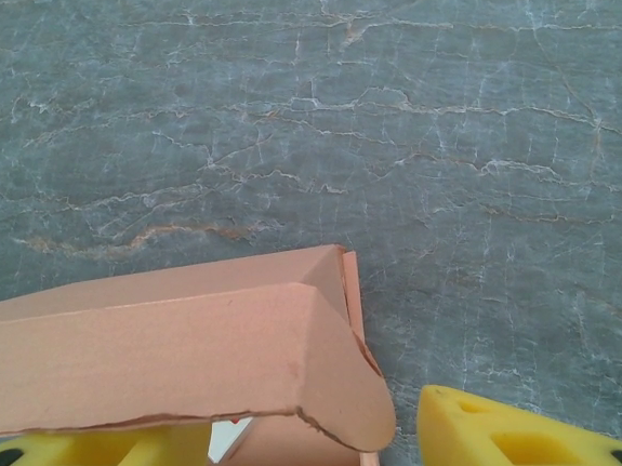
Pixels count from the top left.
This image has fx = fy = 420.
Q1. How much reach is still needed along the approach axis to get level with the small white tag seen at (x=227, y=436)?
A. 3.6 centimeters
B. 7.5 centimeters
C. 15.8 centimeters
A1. B.

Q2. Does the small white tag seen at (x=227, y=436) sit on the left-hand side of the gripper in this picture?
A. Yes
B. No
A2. A.

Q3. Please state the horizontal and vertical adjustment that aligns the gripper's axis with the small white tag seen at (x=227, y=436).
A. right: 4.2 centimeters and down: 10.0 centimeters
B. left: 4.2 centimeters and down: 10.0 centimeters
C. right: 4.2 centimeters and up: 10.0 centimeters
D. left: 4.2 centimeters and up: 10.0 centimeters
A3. B.

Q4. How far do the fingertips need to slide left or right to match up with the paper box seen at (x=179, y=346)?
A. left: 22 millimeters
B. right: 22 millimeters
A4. A.

